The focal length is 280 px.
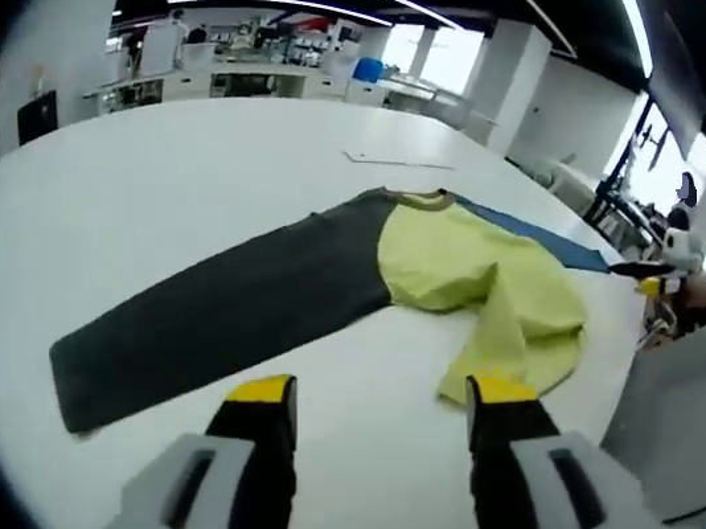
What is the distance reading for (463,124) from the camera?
7.928 feet

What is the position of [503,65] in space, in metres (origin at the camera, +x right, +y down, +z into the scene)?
(2.260, -3.131, 3.050)

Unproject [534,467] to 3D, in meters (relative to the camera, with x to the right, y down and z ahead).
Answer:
(0.045, 0.054, 0.046)

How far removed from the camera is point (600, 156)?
295.7cm

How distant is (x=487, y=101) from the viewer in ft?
11.450

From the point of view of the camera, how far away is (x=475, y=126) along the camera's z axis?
10.947ft

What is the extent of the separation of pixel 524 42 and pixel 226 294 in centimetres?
490.6

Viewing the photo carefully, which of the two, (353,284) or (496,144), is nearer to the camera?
(353,284)

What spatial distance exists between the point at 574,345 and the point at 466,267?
16.5 cm

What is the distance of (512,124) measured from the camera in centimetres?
361.0

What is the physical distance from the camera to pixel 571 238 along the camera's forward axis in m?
0.512

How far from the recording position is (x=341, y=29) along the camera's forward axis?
12.192 ft

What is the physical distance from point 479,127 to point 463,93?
192.6cm

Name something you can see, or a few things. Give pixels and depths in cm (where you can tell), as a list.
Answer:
- blue sleeve (525,233)
- dark grey sleeve (208,315): 19.9 cm
- garment (472,269)
- white worktop (208,150): 43.0 cm

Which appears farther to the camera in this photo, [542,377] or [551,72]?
[551,72]

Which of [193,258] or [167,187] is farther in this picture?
[167,187]

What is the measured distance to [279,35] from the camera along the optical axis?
407.9cm

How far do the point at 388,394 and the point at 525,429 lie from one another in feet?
0.436
